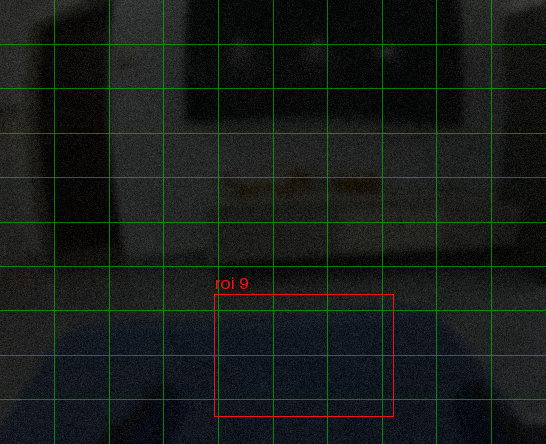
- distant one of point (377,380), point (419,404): point (377,380)
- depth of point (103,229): 2.45 metres
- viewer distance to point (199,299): 1.56 metres
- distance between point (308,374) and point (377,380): 0.08 metres
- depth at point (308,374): 0.35 metres
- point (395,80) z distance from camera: 1.66 metres
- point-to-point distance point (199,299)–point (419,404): 1.38 metres
